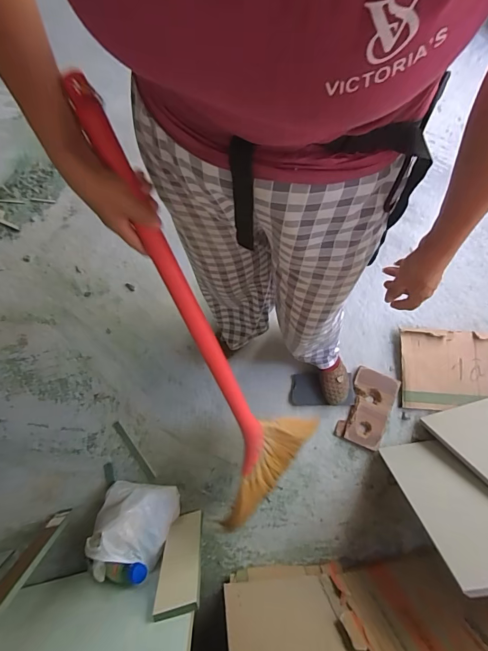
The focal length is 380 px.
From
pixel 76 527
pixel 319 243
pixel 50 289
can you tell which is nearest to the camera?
pixel 319 243

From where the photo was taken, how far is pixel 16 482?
3.843 ft

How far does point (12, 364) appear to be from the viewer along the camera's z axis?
119.3cm

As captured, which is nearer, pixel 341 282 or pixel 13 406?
pixel 341 282

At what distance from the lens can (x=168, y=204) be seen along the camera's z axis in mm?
554

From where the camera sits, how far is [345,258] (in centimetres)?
50.7

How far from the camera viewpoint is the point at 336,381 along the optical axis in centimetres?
109.9

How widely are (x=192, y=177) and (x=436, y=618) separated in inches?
40.17

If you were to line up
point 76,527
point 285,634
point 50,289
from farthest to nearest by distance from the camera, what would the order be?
point 50,289 > point 76,527 > point 285,634

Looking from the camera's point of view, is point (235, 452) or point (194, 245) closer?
point (194, 245)

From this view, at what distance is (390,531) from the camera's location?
3.574 ft

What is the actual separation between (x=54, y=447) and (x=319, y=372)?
2.697ft

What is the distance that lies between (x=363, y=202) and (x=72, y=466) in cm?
110.8

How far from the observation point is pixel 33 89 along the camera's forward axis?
0.361 metres

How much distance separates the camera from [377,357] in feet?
3.872

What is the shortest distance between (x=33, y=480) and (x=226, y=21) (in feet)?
4.405

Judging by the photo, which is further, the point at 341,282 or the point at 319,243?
the point at 341,282

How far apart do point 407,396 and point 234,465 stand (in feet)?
1.843

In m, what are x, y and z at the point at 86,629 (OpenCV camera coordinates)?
(-0.350, 0.674, 0.841)

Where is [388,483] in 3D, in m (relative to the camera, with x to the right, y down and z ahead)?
(0.421, 0.459, 1.102)

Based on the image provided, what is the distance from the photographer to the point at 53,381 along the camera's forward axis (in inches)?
46.63

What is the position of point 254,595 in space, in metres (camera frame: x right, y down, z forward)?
(0.025, 0.670, 0.941)

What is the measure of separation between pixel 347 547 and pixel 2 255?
4.731ft
